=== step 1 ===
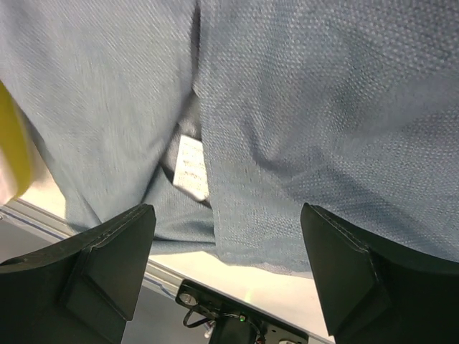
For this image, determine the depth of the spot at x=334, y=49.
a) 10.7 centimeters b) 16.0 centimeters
b
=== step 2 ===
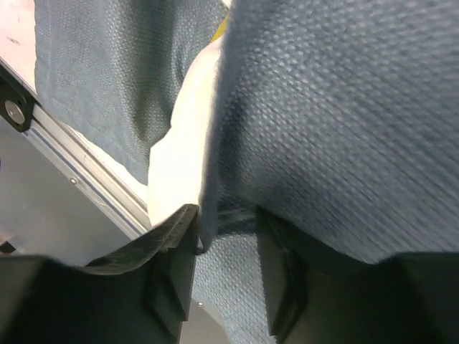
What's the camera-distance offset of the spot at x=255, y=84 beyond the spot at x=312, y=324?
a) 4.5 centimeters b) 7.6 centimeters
a
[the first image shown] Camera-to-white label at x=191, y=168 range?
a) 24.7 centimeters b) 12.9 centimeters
a
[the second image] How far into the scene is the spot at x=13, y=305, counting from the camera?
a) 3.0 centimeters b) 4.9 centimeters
a
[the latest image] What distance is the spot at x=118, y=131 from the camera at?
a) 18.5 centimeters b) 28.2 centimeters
b
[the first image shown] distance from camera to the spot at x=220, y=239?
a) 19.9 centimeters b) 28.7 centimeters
b
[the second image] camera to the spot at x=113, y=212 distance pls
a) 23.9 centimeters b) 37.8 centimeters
b
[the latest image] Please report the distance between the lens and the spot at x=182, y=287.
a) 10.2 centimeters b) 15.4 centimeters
a
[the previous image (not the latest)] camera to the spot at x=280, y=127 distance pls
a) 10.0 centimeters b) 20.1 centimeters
b
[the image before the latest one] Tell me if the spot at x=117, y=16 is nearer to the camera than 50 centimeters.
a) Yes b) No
a
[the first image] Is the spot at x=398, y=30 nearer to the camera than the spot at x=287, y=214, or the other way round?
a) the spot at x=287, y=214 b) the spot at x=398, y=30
b
